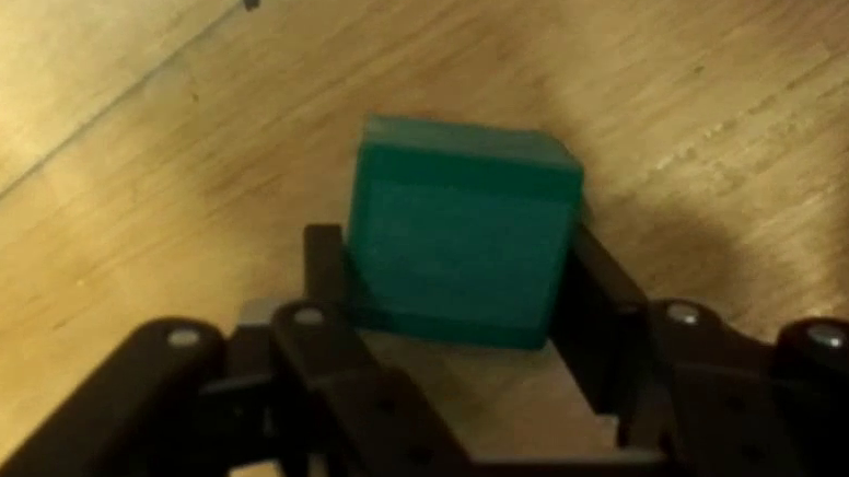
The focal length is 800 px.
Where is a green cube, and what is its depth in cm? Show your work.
Location: (462, 235)
Opposite edges: (349, 220), (569, 246)
Apparent size = sqrt((569 - 349)^2 + (246 - 220)^2) = 222 px
Actual size: about 4.1 cm
Distance from the camera = focal length * actual size / apparent size = 800 * 4.1 / 222 = 14.8 cm
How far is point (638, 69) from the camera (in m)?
0.19
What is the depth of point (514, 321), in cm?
15.3
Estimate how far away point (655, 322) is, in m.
0.12
